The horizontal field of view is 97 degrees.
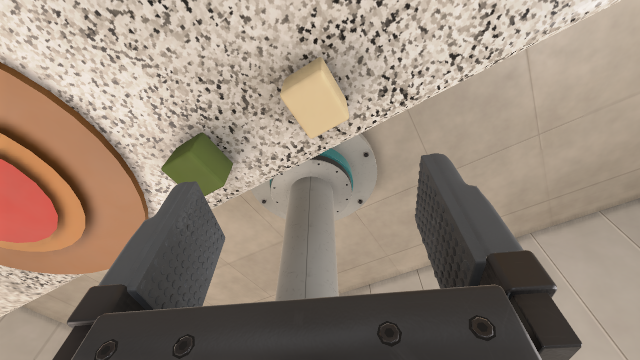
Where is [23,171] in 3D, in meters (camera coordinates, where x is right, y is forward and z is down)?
(-0.314, 0.301, -0.009)

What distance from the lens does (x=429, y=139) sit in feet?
3.66

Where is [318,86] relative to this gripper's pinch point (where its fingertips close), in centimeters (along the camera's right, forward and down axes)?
(0.3, 9.0, -8.2)

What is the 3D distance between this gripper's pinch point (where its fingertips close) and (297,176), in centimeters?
92.6

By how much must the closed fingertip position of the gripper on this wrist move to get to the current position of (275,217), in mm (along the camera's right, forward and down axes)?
(-213, 1252, 173)

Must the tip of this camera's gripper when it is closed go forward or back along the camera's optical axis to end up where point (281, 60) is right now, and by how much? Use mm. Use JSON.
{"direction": "forward", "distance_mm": 116}

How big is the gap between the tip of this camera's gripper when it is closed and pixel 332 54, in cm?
16.4

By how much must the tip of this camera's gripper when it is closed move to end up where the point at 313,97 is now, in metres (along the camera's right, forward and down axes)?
(-0.001, 0.095, -0.075)

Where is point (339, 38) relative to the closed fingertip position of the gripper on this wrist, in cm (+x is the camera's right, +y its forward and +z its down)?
(2.0, 10.5, -12.7)

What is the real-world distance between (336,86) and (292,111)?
0.05 metres

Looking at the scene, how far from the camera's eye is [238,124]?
285mm

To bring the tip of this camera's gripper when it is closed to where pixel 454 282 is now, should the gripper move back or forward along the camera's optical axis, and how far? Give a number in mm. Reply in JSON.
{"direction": "back", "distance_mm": 40}

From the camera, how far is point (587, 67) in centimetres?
94.8

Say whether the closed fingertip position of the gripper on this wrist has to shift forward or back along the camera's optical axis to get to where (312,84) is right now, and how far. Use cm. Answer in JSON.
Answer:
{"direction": "forward", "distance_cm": 8.9}

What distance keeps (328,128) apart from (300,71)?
54 millimetres

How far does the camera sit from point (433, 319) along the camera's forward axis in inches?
2.27

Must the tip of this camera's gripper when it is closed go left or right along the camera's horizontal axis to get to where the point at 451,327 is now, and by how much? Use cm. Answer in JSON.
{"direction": "right", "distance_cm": 3.0}

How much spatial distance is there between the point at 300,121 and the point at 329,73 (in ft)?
0.16

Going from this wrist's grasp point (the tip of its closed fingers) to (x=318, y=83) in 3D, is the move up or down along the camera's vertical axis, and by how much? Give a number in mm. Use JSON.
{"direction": "up", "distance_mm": 84}

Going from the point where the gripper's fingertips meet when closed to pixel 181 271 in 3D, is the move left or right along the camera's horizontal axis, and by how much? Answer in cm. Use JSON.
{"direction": "left", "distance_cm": 4.8}
